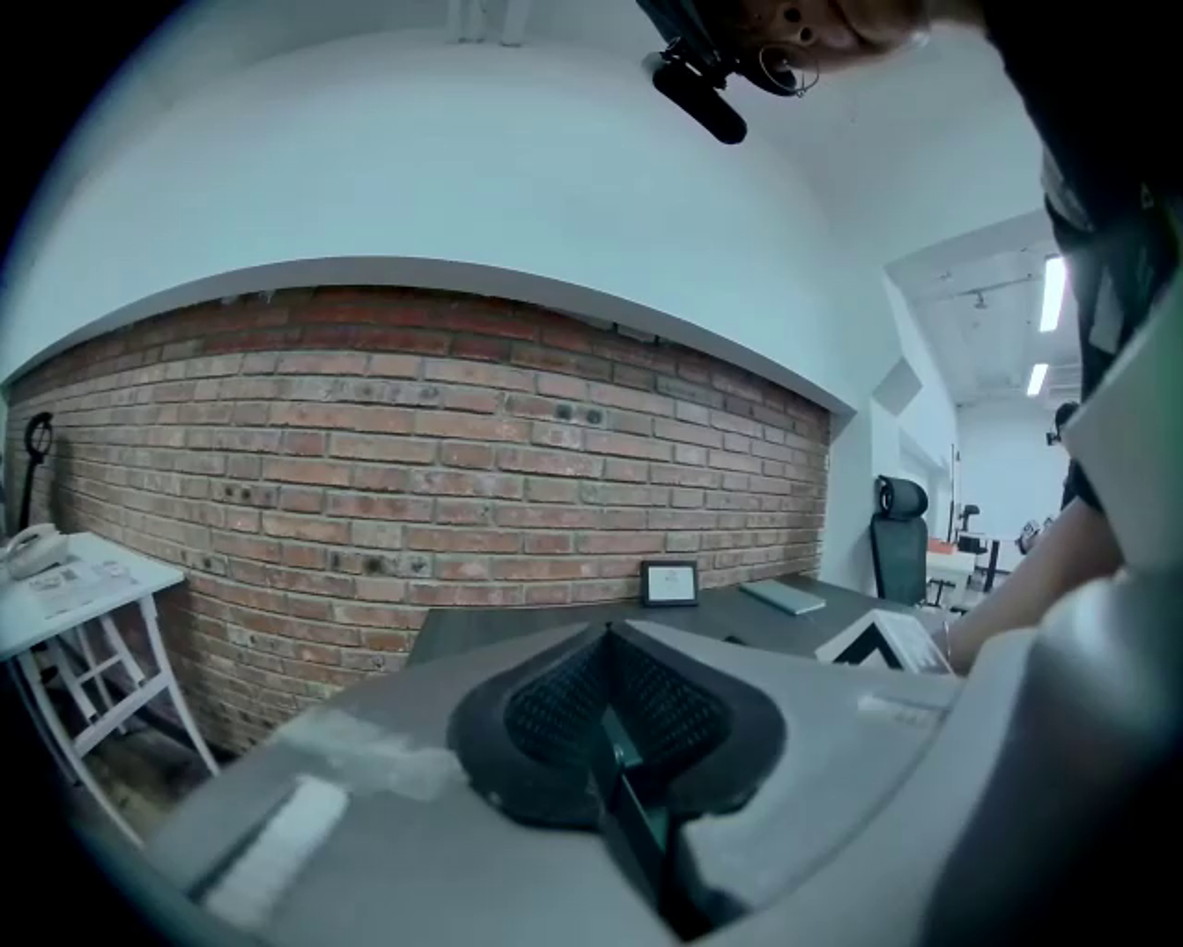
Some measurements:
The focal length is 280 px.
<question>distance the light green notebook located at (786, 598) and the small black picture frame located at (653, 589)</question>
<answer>0.373 meters</answer>
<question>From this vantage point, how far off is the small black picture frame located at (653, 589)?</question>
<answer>0.629 meters</answer>
